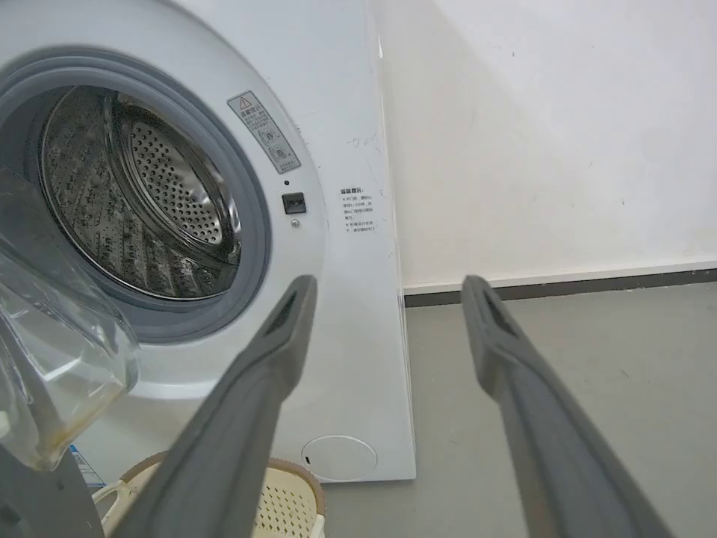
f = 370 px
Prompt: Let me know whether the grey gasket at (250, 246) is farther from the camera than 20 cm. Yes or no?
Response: Yes

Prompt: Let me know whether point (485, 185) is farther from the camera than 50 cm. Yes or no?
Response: Yes

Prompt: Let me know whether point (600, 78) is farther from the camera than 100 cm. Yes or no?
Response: No

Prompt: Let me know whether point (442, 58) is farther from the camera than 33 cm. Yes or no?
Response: Yes

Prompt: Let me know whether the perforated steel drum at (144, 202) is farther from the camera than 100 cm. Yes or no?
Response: No

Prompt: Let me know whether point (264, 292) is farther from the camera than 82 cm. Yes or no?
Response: No

